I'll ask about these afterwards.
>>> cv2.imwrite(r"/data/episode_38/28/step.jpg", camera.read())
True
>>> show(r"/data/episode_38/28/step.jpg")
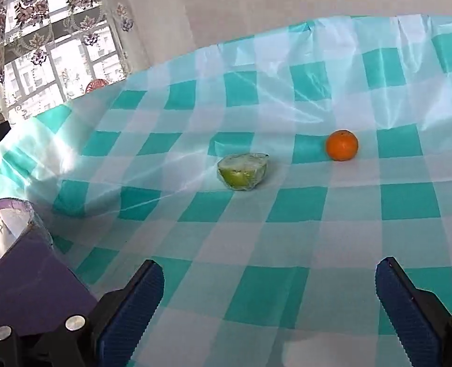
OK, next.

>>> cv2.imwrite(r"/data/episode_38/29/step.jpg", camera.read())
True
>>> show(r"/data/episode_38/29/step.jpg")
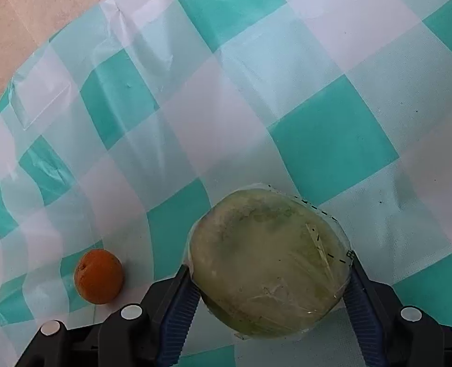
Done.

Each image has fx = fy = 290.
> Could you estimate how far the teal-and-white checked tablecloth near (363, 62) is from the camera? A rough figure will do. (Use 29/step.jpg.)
5 inches
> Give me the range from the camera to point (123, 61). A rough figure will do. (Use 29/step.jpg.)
7 inches
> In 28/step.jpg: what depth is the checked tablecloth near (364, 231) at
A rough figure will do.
9 inches
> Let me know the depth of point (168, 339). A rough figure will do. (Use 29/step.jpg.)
3 inches
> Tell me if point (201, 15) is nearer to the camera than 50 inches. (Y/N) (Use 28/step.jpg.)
Y
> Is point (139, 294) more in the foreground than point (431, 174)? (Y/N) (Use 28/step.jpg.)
Y
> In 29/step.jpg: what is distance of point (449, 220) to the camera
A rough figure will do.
4 inches
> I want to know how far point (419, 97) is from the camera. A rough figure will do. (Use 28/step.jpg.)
12 inches
